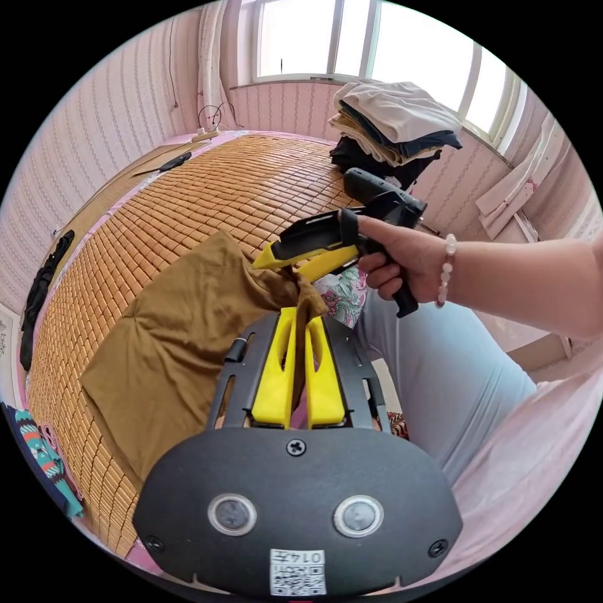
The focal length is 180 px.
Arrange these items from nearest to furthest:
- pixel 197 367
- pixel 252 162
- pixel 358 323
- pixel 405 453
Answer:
pixel 405 453 → pixel 197 367 → pixel 358 323 → pixel 252 162

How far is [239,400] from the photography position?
6.2 cm

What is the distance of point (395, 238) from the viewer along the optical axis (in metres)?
0.13

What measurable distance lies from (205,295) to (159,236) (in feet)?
0.89

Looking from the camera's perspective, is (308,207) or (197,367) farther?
(308,207)

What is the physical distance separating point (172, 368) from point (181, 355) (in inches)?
1.04

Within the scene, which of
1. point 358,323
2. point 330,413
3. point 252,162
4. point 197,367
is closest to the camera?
point 330,413

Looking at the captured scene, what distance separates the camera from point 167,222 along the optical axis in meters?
0.38

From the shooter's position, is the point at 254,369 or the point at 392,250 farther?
the point at 392,250

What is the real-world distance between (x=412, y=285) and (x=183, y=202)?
60.5cm

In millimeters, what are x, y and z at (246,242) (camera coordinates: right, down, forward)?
(-111, -119, 340)

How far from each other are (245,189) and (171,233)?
0.768 ft

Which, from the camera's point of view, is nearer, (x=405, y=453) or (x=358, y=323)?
(x=405, y=453)

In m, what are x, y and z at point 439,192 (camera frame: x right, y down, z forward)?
(1.064, -0.862, 0.976)

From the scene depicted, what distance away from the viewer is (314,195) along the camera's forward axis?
0.42 meters

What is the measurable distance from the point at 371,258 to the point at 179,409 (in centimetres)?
31.0

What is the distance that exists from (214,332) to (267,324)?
181 millimetres

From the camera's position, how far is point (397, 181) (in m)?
0.40

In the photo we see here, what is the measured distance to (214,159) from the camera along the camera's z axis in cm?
57.3

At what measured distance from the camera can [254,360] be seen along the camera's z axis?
8.0 cm

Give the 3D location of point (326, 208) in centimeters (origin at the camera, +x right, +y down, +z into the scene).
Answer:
(6.1, -22.9, 40.2)

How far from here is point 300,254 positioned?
6.03 inches

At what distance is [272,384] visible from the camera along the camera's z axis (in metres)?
0.07
